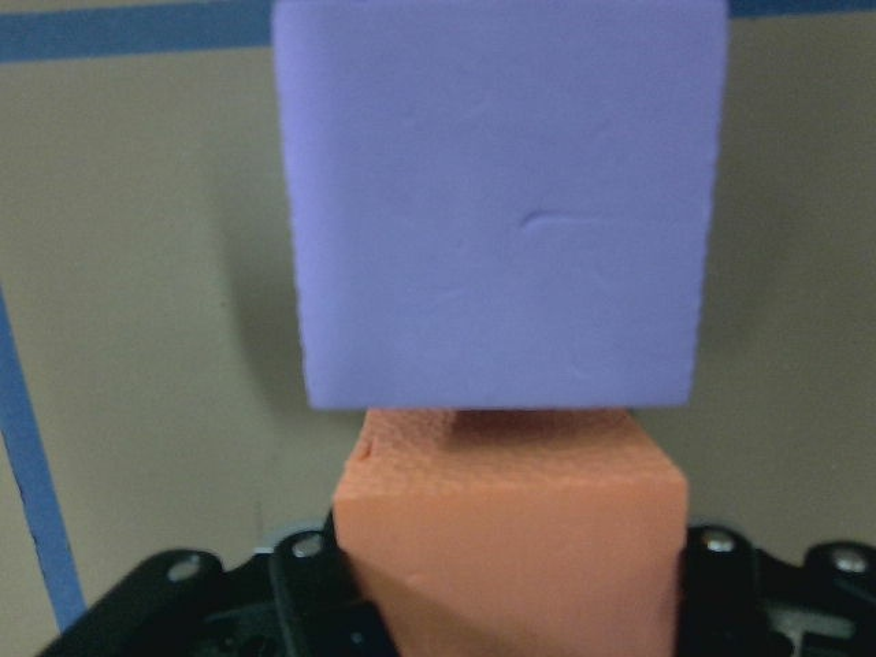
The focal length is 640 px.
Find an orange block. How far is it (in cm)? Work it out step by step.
Position in the image: (503, 533)
Edges: (338, 533), (685, 533)
Size in the image = 685 - 338 = 347 px
Physical size ≈ 5.6 cm
Distance = focal length × physical size / size in the image = 640 × 5.6 / 347 = 10.3 cm
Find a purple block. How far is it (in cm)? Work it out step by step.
Position in the image: (500, 163)
Edges: (292, 203), (711, 203)
Size in the image = 711 - 292 = 419 px
Physical size ≈ 6.0 cm
Distance = focal length × physical size / size in the image = 640 × 6.0 / 419 = 9.2 cm
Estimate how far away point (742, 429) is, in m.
0.170
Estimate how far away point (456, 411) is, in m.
0.132
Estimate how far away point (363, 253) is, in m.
0.093
